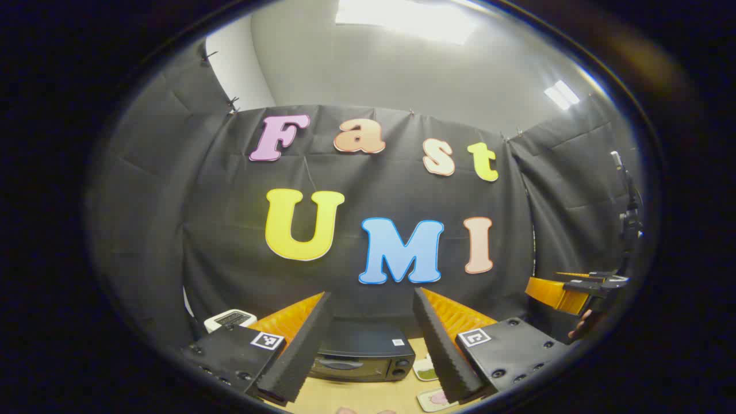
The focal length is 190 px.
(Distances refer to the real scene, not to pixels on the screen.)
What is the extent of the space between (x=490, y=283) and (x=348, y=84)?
2611 mm

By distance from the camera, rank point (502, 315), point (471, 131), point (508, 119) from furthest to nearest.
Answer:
point (508, 119) → point (471, 131) → point (502, 315)

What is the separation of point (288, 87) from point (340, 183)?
7.263ft

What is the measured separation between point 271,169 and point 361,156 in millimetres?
446

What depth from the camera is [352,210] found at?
2.525 feet

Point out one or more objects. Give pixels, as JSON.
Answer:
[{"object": "small tray", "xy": [434, 398]}, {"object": "black oven", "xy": [362, 356]}, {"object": "divided dish", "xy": [426, 370]}]

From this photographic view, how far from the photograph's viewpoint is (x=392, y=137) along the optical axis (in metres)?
0.88

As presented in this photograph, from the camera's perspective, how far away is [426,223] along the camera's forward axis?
77.5 centimetres

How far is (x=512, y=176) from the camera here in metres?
0.85

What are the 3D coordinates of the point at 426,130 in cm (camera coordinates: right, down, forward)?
(33.5, -53.2, 91.3)

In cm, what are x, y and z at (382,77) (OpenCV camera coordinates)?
(17.0, -184.8, 165.2)

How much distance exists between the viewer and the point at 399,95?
188.1cm

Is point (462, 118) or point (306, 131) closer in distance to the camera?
point (306, 131)

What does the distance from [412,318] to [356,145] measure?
965 millimetres

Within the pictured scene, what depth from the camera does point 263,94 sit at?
1.60 m

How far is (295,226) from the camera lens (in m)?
0.73

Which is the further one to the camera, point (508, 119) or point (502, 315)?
point (508, 119)

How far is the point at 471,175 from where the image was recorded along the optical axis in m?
0.87
